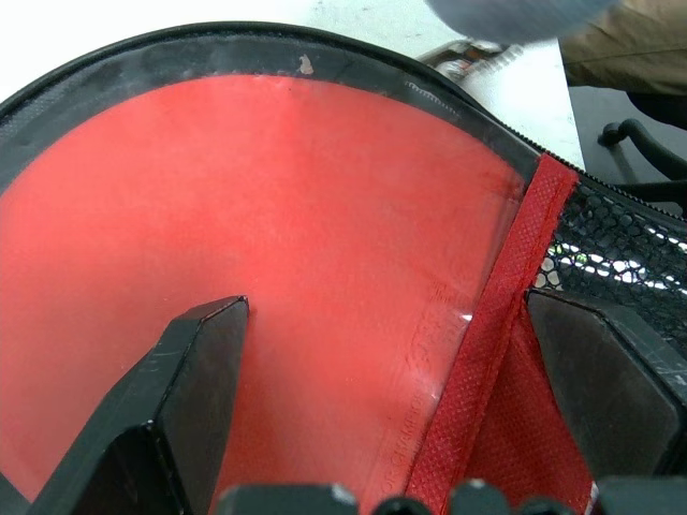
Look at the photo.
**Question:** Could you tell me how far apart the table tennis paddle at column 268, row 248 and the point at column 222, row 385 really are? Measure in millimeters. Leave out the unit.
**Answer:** 41

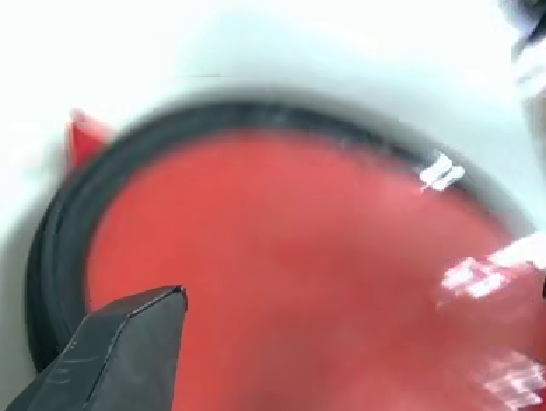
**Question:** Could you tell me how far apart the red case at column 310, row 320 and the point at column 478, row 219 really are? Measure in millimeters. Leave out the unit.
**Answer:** 111

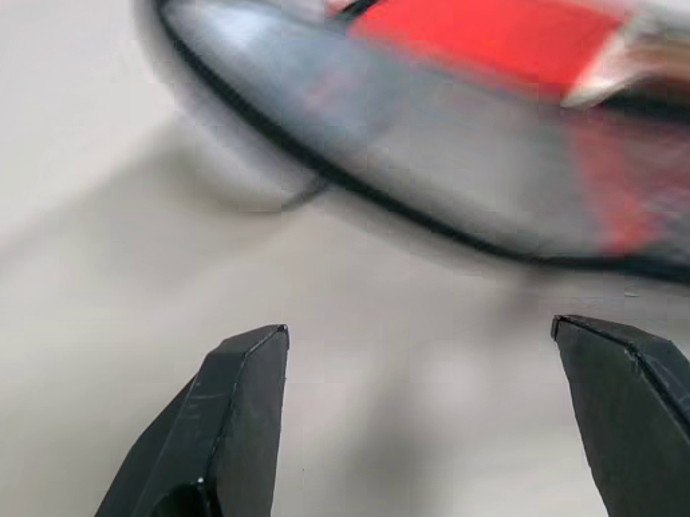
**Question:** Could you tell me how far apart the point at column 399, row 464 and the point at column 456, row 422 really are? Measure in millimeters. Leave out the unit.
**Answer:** 19

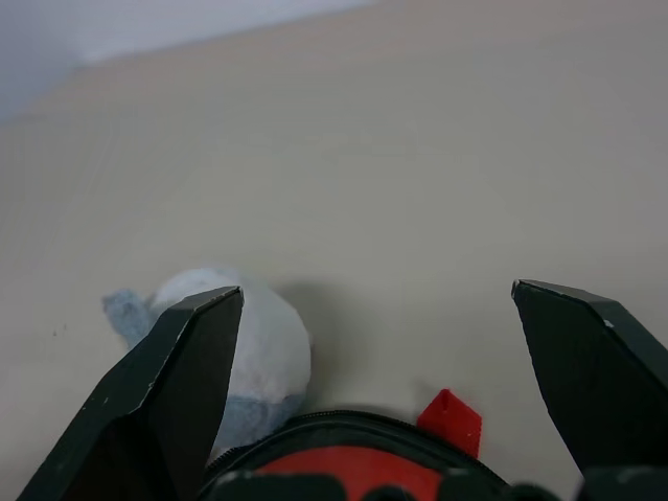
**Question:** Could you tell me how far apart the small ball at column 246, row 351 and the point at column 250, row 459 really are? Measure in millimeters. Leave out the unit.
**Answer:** 48

